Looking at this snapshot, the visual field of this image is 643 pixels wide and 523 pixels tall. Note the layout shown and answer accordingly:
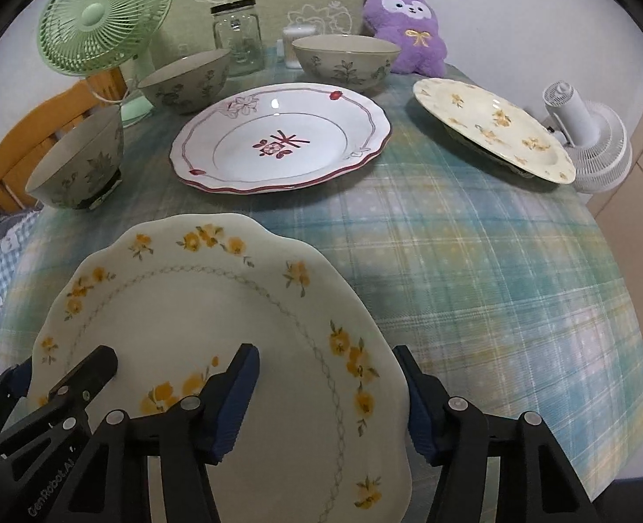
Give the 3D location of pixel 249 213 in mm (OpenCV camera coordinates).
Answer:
(-50, -34, 183)

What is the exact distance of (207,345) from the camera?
12.6 centimetres

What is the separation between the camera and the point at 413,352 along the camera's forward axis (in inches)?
5.15

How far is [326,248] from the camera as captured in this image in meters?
0.17

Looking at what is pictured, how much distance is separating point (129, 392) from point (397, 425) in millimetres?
139

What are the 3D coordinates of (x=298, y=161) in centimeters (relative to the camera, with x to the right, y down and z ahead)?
(-1.8, -7.9, 20.4)

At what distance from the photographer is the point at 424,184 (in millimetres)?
199

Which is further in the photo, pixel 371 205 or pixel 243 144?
pixel 243 144

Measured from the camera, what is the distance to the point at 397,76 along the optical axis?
348mm

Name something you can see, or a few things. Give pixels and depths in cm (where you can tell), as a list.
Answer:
- smaller yellow-flowered plate [496,126]: 26.2 cm
- purple plush toy [409,29]
- glass jar [238,38]
- green fan [102,25]
- red-trimmed white plate [282,139]: 22.3 cm
- white fan [588,134]

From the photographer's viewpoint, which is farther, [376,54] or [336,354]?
[376,54]

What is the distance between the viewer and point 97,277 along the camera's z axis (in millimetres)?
124

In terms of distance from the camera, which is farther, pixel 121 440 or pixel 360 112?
pixel 360 112

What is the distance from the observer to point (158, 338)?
127 millimetres

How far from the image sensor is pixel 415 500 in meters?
0.09

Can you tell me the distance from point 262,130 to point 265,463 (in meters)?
0.26

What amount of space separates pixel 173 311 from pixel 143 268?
3.3 centimetres

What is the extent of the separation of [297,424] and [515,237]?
19.9cm
